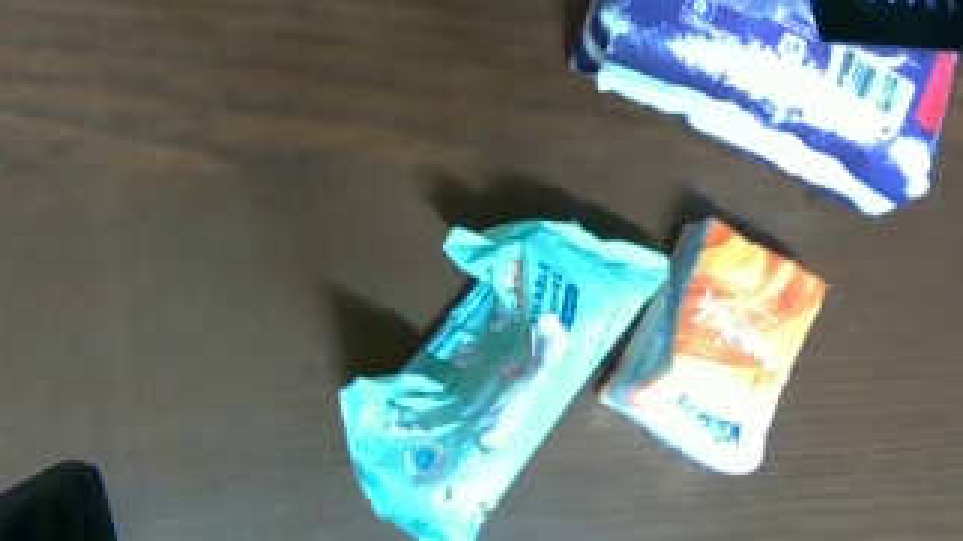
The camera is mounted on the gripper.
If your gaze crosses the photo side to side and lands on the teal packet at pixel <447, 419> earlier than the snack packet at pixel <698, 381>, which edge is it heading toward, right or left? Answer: Right.
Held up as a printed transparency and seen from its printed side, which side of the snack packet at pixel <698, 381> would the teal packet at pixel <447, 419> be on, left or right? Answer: Left.
